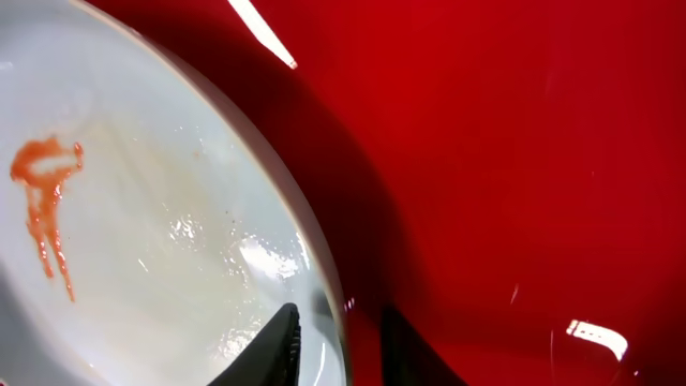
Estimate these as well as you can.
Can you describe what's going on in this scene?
A pale, curved plate fills much of the left side, with a reddish-orange smear and some wet-looking shine on it. The rest of the view is a glossy red surface with a few white reflections. Two dark gripper tips show at the bottom, one on each side of the plate's rim.

Does the plate seen at <140, 214> appear closer to the camera than point <390, 27> in this picture? (yes/no)
no

quick q: point <355, 24> farther from cam than point <108, 234>? (yes/no)
no

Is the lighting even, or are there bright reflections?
There are bright, glossy reflections.

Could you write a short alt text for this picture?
A pale plate with a reddish-orange smear rests on a shiny red surface, with dark gripper tips at the bottom.

Which is farther out, point <615, 168> or point <282, 253>? Answer in a sentence.
It would be point <282, 253>.

Camera distance of point <360, 241>? Answer in a sentence.
Point <360, 241> sits about 9.5 cm away.

